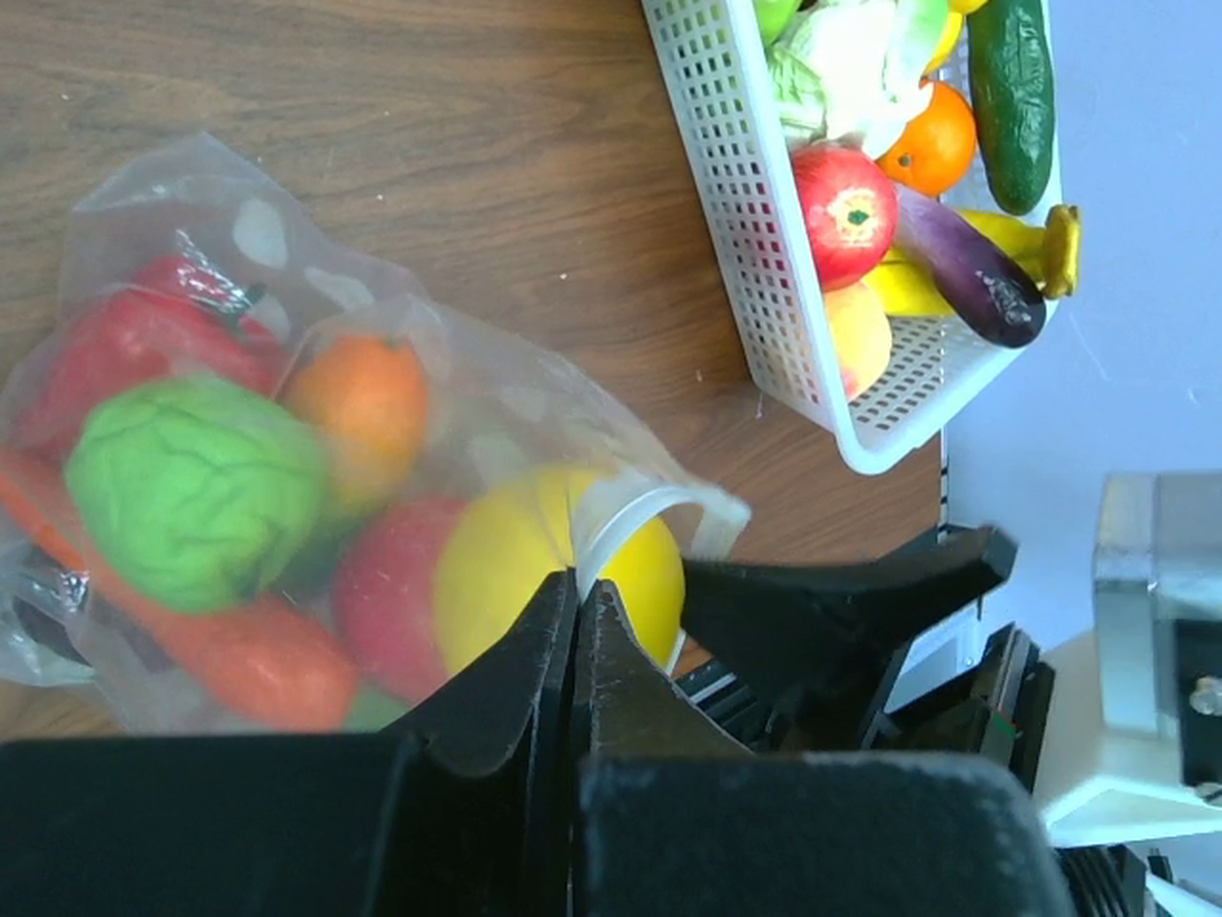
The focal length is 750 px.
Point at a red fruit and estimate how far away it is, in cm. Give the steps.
Location: (850, 209)
Opposite edges: (834, 146), (866, 272)
Span in the image = sqrt((866 - 834)^2 + (272 - 146)^2) = 130 px
True span: about 6.8 cm
Depth = focal length * true span / span in the image = 750 * 6.8 / 130 = 39.2 cm
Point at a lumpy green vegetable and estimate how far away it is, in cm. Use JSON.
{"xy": [193, 476], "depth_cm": 23.3}
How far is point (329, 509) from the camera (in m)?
0.247
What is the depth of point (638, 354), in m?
0.447
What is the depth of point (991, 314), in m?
0.463
